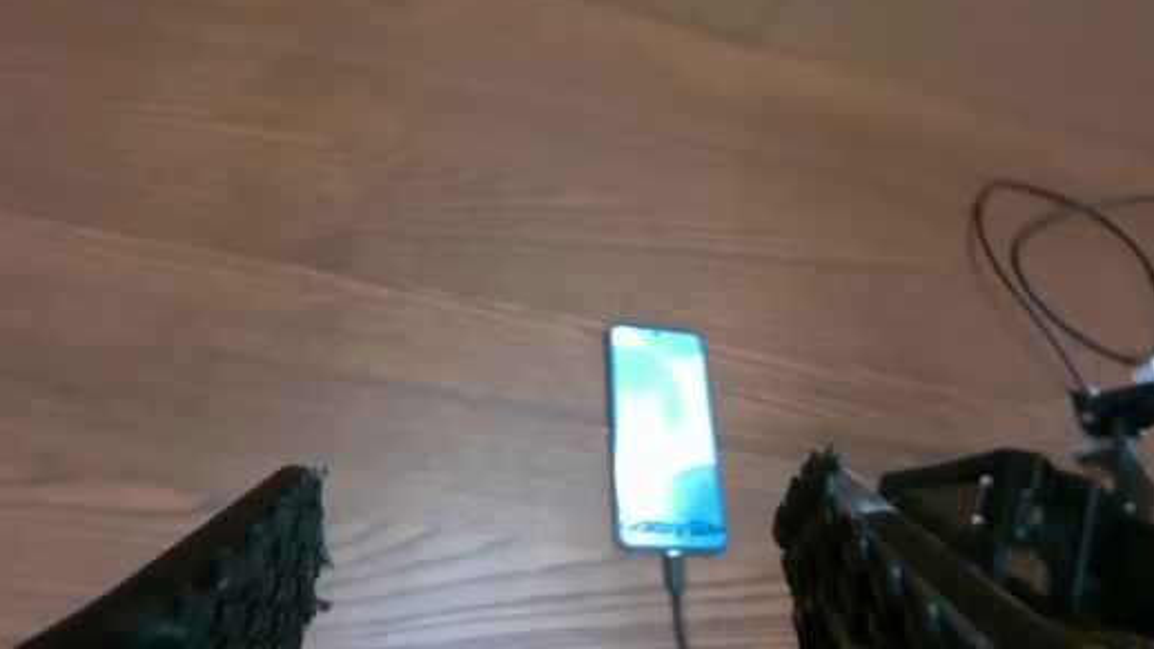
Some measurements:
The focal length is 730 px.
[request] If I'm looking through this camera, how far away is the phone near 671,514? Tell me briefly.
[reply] Seen from the camera, the phone near 671,514 lies at a depth of 0.476 metres.
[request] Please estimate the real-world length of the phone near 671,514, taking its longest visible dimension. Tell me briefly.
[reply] The physical length of the phone near 671,514 comes to roughly 0.157 metres.
